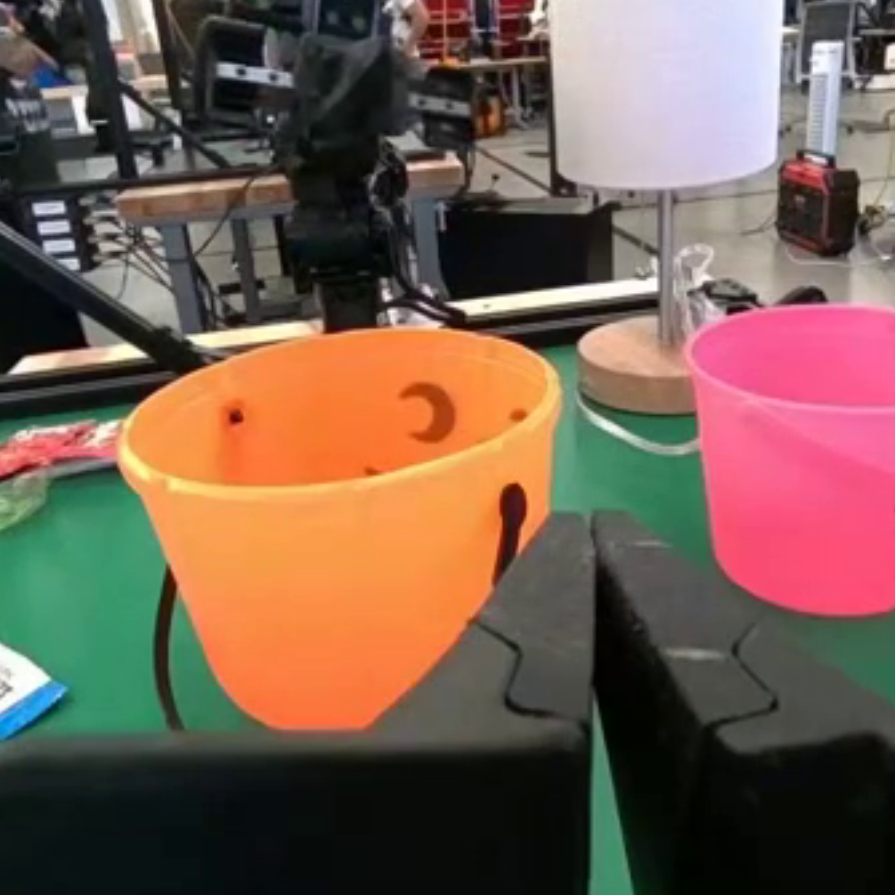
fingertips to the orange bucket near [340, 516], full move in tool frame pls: Left by 2.5 in, down by 3.0 in and forward by 6.2 in.
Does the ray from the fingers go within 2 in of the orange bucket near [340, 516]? No.
